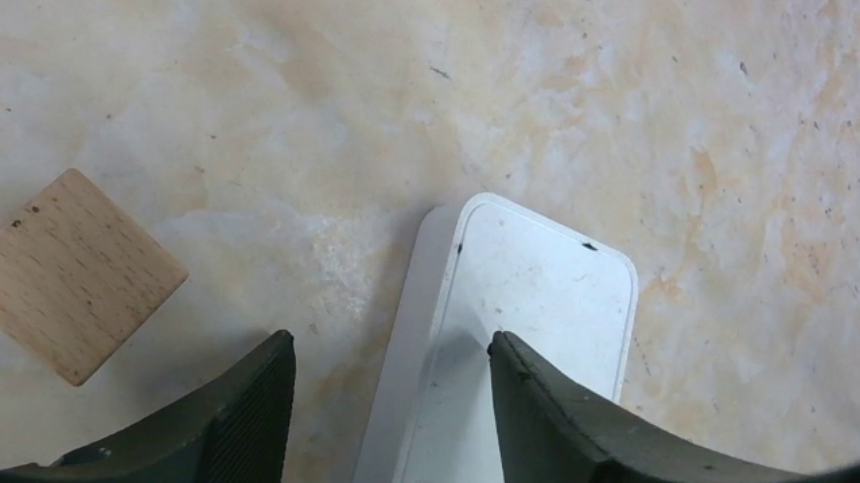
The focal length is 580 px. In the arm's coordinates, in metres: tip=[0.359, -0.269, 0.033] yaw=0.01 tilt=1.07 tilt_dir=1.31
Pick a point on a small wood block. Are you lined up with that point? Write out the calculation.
Small wood block: at (67, 277)
Where the gripper would land if lowered vertically: (367, 347)
Error right in the image ≈ -0.073 m
Error up in the image ≈ 0.013 m
Image right, in the arm's axes = (cos(yaw), sin(yaw)) = (cos(0.01), sin(0.01)) = (1.000, 0.010)
Image up, in the arm's axes = (-sin(yaw), cos(yaw)) = (-0.010, 1.000)
Move = error right · image right + error up · image up = -0.073 · (1.000, 0.010) + 0.013 · (-0.010, 1.000) = (-0.073, 0.012) m
Target = tip + move = (0.359, -0.269) + (-0.073, 0.012) = (0.286, -0.257) m
Length of the move = √((-0.073)² + 0.012²) = 0.074 m
Lined up (within 0.02 m)? 0.074 ≥ 0.02, so no
